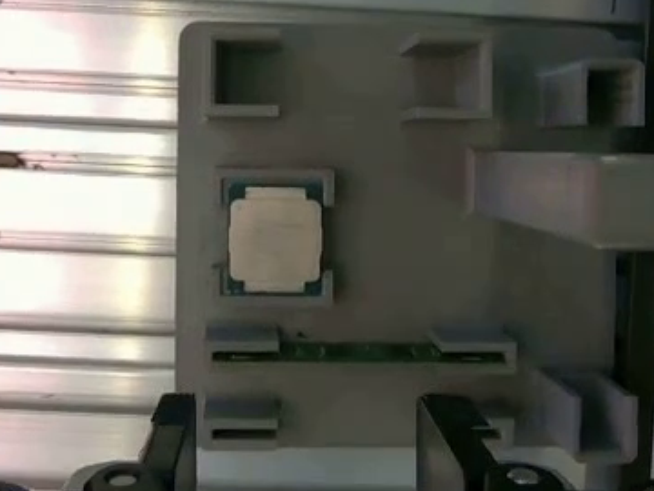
- Compared to 100 mm, is the grey plastic holder block seen at (591, 90) wider?
- No.
- What's the depth to the grey plastic holder block seen at (591, 90)?
- The depth is 337 mm.
